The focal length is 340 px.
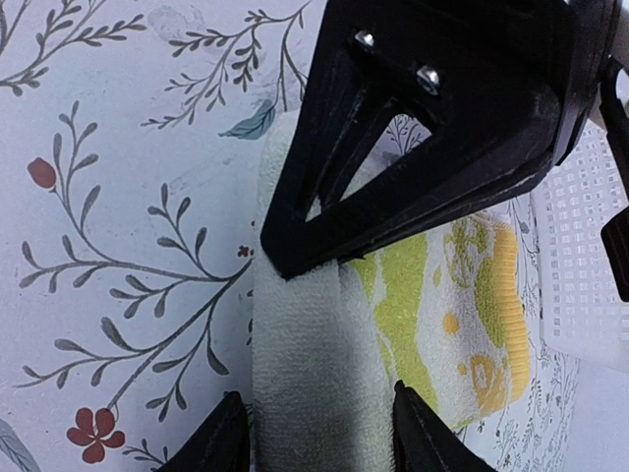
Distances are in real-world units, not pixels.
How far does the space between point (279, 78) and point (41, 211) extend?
0.101 m

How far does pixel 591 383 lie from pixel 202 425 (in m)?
0.570

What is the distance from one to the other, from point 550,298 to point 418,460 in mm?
262

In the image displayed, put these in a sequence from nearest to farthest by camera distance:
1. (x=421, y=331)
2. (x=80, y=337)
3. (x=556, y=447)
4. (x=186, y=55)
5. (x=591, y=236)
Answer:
(x=80, y=337) → (x=186, y=55) → (x=421, y=331) → (x=591, y=236) → (x=556, y=447)

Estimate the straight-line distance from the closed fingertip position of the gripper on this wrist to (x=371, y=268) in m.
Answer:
0.050

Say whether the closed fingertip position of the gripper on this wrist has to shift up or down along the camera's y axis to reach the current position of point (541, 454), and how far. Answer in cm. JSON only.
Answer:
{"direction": "down", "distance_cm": 20.6}

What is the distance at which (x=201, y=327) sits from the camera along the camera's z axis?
0.097 meters

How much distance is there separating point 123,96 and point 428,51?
91 millimetres

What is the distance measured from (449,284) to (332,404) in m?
0.089

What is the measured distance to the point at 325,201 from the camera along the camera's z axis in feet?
0.328

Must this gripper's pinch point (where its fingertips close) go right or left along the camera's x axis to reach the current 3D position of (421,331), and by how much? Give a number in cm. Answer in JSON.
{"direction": "right", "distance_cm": 4.2}

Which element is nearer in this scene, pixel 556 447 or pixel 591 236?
pixel 591 236

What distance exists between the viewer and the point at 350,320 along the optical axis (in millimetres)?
97

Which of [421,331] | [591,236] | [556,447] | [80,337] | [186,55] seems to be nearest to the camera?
[80,337]

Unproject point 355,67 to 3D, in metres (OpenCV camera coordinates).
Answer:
(0.010, -0.043, 0.080)

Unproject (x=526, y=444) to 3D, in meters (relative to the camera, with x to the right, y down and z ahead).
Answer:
(0.207, 0.208, 0.239)

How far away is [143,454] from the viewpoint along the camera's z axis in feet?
0.256

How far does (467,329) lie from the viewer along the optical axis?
14.4 cm

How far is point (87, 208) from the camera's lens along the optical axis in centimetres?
8.1

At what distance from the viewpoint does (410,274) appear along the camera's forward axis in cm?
12.8

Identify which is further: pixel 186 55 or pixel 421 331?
pixel 421 331

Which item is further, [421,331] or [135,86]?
[421,331]

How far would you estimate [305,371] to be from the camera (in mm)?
84

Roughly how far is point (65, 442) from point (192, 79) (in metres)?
0.126

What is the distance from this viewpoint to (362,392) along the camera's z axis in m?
0.088

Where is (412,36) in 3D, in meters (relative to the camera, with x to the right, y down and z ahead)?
(0.020, -0.041, 0.060)

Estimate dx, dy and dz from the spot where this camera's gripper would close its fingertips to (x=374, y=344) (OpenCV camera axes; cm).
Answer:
(1.8, -1.6, 1.2)
